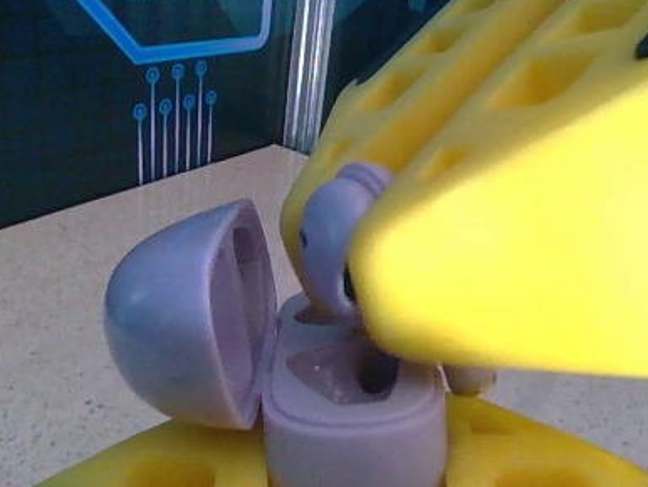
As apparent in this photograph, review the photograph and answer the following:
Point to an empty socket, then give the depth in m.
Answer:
[376,375], 0.076 m

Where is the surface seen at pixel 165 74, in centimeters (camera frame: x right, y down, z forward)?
(-17.9, -19.1, 73.2)

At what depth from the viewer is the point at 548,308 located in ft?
0.21

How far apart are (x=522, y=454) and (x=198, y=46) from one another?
75.1 centimetres

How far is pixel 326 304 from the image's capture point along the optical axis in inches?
2.90

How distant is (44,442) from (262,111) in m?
0.58

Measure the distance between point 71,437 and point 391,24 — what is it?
63.3cm

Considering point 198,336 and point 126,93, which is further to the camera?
point 126,93

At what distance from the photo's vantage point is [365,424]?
0.06 metres

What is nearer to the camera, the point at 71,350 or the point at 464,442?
the point at 464,442

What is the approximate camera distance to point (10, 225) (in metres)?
0.64

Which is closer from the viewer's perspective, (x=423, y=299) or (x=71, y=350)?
(x=423, y=299)

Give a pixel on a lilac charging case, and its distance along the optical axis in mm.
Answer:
(350, 434), 63 mm

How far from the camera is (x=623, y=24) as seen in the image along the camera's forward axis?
0.07 metres

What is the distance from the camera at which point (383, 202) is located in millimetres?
68

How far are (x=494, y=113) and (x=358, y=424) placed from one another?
34 millimetres

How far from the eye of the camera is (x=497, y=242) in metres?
0.06

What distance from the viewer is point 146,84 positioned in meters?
0.71

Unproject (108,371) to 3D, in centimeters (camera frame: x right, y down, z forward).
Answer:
(-14.8, 8.8, 46.4)
